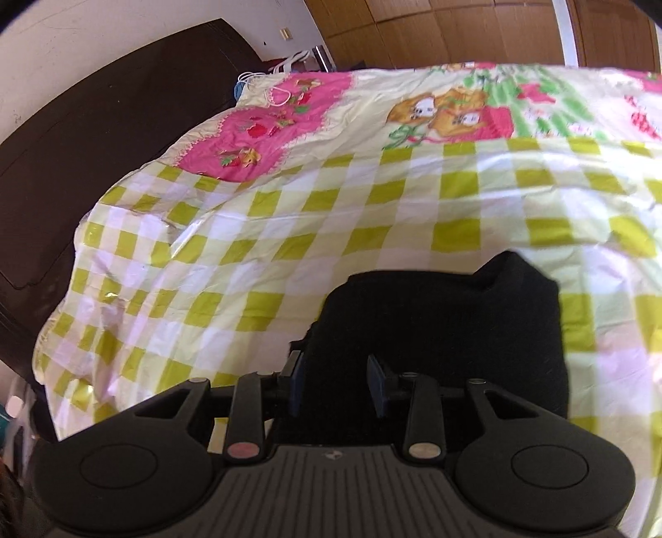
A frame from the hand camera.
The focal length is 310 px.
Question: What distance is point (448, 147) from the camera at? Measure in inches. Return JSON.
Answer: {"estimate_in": 18.5}

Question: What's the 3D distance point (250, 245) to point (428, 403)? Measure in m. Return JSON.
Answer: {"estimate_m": 0.457}

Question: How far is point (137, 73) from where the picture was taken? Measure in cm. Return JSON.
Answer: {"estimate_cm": 74.7}

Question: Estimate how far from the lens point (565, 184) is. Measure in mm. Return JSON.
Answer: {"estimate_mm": 309}

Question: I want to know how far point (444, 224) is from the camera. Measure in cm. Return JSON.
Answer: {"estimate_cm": 35.1}

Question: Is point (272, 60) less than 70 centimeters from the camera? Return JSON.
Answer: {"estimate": false}

